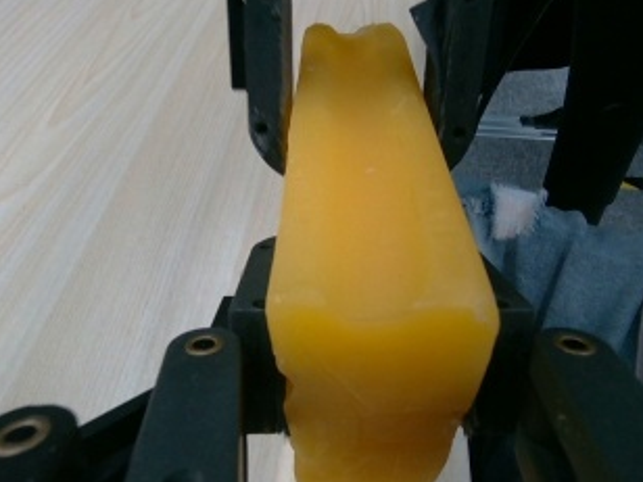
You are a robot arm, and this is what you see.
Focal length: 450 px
Question: Give the pixel coordinates of the orange block. Write "absent" for anything that's not in the picture.
Answer: x=372, y=259

